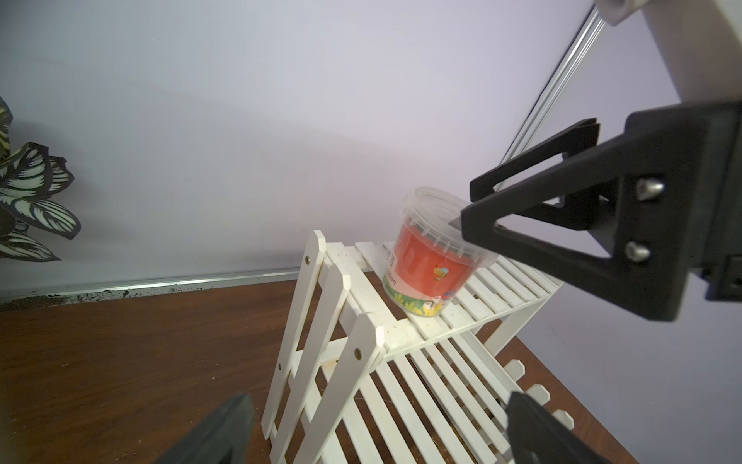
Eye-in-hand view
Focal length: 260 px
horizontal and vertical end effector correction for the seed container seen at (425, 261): Right by 0.031 m, up by 0.015 m.
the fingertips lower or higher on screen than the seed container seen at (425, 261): Lower.
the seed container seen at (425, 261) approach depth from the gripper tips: 0.070 m.
